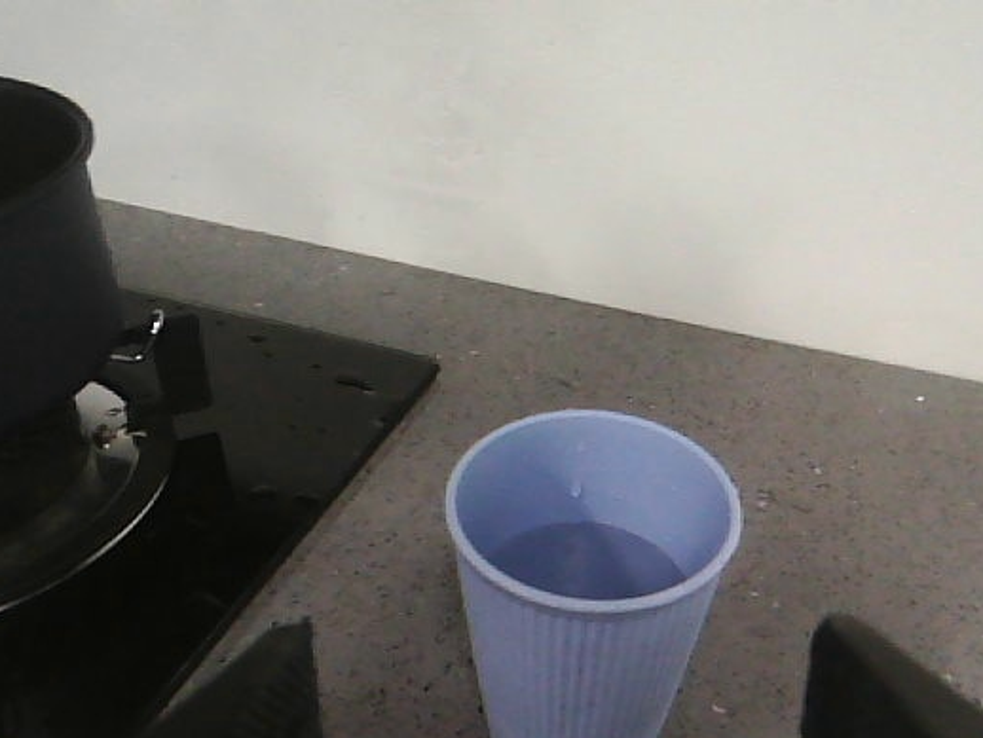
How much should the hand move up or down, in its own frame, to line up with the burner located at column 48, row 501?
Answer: Move 3.4 inches down.
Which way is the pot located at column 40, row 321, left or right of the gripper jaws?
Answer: Left, as far as I can tell.
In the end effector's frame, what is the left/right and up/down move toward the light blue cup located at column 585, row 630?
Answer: Go 0.2 inches right and 2.2 inches down.
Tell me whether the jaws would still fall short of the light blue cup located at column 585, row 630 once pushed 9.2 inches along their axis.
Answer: No.
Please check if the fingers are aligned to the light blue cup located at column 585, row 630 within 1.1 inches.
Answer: No.
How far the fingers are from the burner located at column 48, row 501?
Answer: My estimate: 13.1 inches.
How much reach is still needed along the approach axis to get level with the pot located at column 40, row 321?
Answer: 8.9 inches in the pointing direction.
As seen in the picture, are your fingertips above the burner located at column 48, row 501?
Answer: No.
